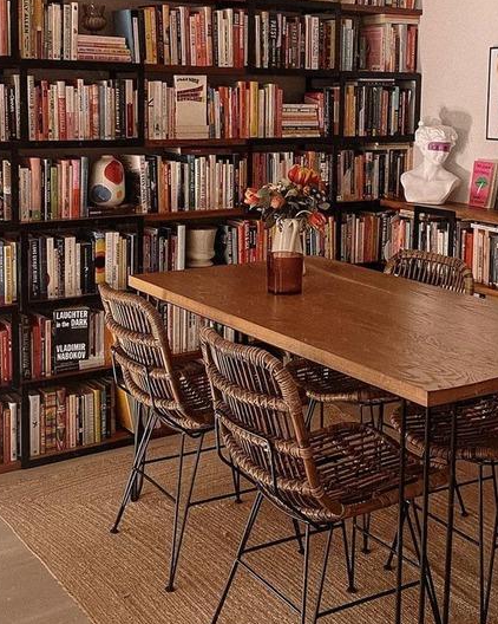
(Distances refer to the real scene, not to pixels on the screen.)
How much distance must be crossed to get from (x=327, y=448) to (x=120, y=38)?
7.43 feet

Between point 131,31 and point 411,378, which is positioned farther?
point 131,31

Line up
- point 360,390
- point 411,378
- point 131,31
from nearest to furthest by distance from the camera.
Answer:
point 411,378, point 360,390, point 131,31

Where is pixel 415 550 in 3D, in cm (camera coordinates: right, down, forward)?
(55, 78, 335)

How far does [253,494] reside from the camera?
4.02 meters

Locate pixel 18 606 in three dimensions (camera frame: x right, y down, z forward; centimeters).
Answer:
(-72, 92, 324)

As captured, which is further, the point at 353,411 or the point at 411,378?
the point at 353,411

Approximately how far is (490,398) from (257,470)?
1038 millimetres

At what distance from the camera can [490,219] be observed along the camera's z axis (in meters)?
4.57

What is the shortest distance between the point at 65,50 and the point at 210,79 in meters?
0.86

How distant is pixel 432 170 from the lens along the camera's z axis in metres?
5.06

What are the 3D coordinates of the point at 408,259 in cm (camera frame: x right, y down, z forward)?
(67, -22, 412)

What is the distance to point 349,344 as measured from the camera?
2.85 meters

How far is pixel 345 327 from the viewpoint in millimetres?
3042

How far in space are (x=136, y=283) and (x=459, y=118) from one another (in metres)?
2.24

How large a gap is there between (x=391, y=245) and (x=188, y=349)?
1.35 m

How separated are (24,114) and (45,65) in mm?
229

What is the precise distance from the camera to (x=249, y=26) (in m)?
4.71

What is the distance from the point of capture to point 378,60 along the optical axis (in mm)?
5213

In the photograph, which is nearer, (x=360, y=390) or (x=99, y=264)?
(x=360, y=390)

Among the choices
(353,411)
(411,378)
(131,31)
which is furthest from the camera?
(353,411)

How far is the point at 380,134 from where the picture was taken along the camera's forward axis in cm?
527

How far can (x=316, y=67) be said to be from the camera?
4969 mm
